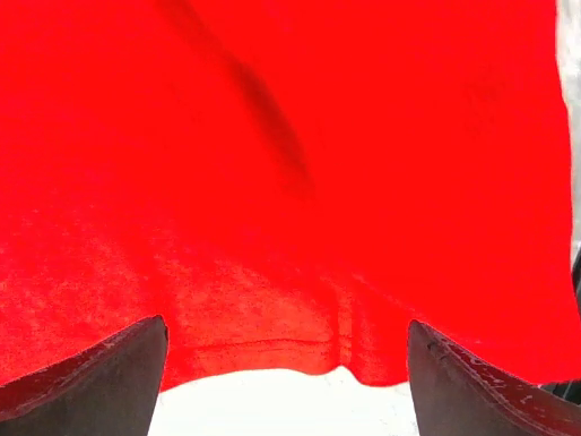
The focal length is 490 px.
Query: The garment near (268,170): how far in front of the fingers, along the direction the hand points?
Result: 3.5 in.
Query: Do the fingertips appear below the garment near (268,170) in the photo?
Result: Yes.
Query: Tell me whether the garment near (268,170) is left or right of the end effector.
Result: Left.
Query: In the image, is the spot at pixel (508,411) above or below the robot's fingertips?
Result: Below.
